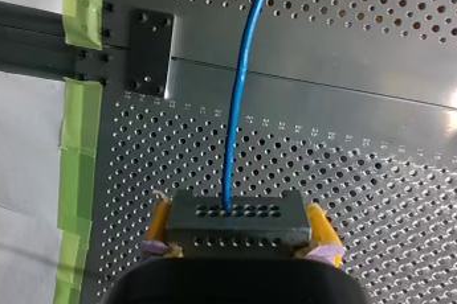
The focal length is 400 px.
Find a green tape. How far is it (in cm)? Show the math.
Location: (82, 8)
Edges: (62, 17), (101, 18)
Span in the image = sqrt((101 - 62)**2 + (18 - 17)**2) = 39 px
Real span ~ 4.8 cm
Distance from the camera = focal length * real span / span in the image = 400 * 4.8 / 39 = 49.2 cm
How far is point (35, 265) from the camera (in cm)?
60.1
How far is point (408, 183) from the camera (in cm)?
46.9
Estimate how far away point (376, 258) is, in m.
0.497
